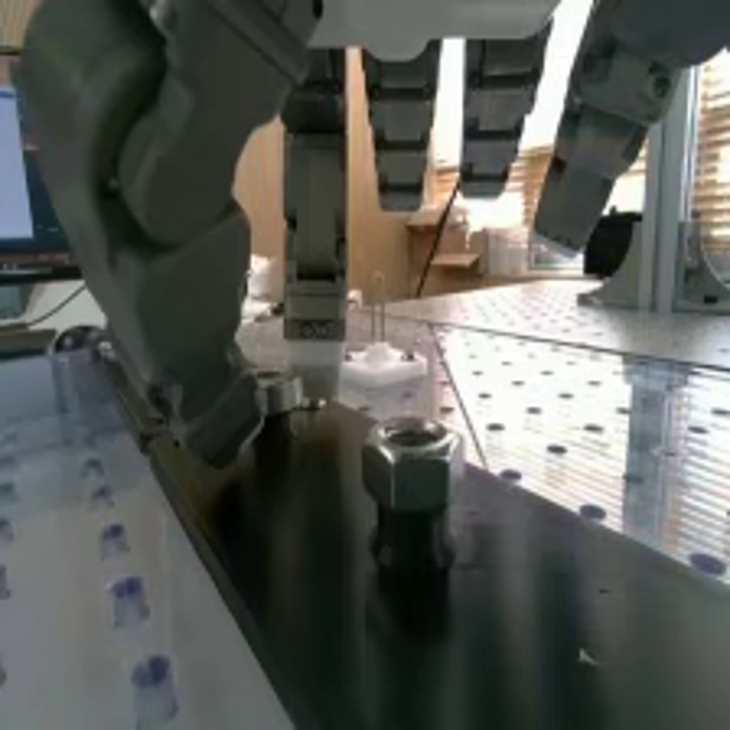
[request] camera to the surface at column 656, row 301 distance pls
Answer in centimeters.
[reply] 39.5
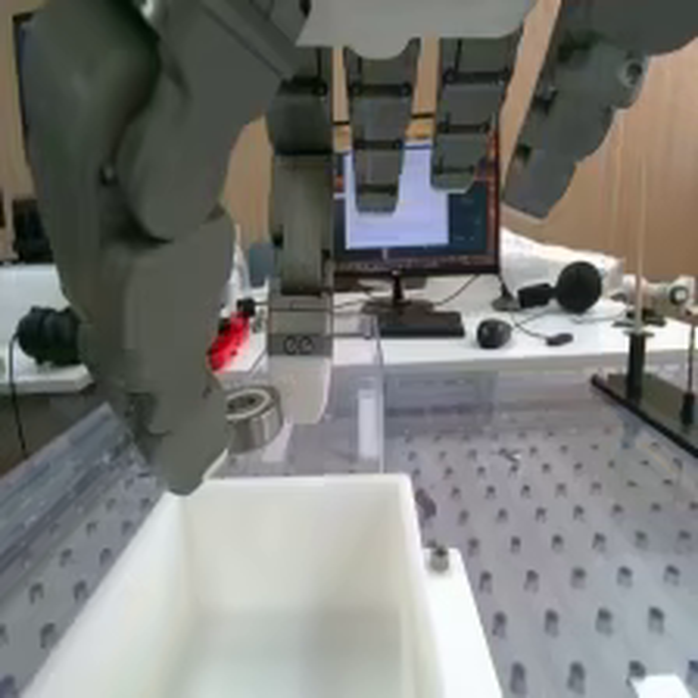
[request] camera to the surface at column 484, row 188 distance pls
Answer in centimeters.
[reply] 109.0
